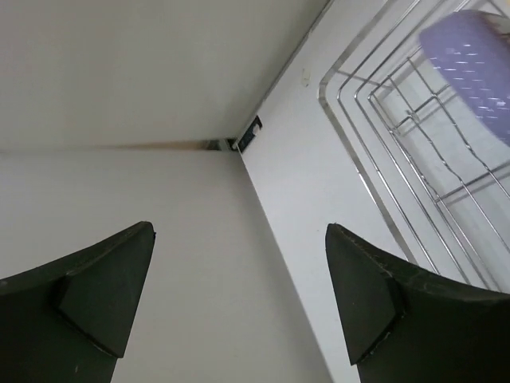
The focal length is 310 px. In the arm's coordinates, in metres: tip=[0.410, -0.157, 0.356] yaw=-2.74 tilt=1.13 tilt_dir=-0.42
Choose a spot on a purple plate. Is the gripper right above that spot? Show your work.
Purple plate: pixel (470, 67)
Going straight down, the gripper lands at: (503, 181)
Offset right in the picture ≈ 0.019 m (measured parallel to the ground, though from here the point appears left of the landing spot)
Offset up in the picture ≈ 0.095 m
Picture right, in the arm's axes = (cos(yaw), sin(yaw)) = (cos(-2.74), sin(-2.74)) = (-0.920, -0.391)
Picture up, in the arm's axes = (-sin(yaw), cos(yaw)) = (0.391, -0.920)
Move = offset right × picture right + offset up × picture up = 0.019 × (-0.920, -0.391) + 0.095 × (0.391, -0.920) = (0.020, -0.095) m
Goal = tip + move = (0.410, -0.157) + (0.020, -0.095) = (0.430, -0.252) m
Length of the move = √(0.020² + (-0.095)²) = 0.097 m
Lined up (within 0.02 m)? 0.097 ≥ 0.02, so no
